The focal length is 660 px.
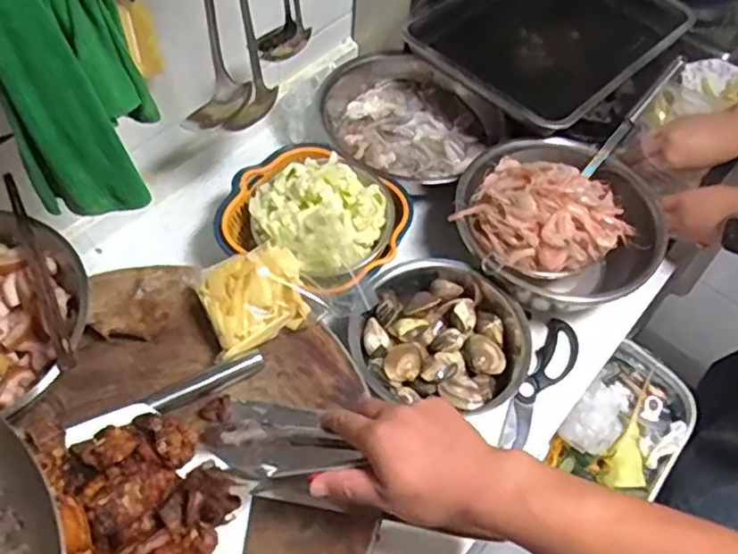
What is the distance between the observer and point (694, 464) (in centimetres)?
127.0

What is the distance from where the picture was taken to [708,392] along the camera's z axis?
4.919 ft

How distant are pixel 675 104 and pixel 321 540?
2.291 feet

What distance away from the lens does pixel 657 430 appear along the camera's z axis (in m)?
0.889

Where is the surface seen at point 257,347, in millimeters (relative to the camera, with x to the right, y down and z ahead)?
(-115, 72, 682)

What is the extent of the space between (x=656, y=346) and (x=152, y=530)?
7.198ft

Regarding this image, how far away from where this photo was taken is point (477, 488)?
18.46 inches

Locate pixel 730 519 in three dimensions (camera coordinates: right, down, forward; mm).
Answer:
(653, 438, 1193)

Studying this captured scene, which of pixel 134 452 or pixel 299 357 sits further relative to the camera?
pixel 299 357

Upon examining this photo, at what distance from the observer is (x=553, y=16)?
43.31 inches

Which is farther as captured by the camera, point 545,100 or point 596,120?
point 545,100

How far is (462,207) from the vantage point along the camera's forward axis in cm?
79.7

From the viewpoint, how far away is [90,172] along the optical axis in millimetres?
567

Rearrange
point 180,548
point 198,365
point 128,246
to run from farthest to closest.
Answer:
1. point 128,246
2. point 198,365
3. point 180,548

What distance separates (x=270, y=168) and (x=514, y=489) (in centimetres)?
52.0

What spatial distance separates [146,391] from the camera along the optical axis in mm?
670

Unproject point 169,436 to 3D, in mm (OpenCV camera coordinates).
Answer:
(-180, 144, 596)

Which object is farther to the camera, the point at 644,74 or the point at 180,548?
the point at 644,74

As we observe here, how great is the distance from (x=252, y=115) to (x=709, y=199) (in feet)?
1.828

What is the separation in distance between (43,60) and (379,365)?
45.4cm

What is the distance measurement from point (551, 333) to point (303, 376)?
0.334 meters

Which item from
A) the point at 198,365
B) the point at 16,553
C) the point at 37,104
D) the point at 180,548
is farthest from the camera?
the point at 198,365

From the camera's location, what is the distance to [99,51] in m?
0.512
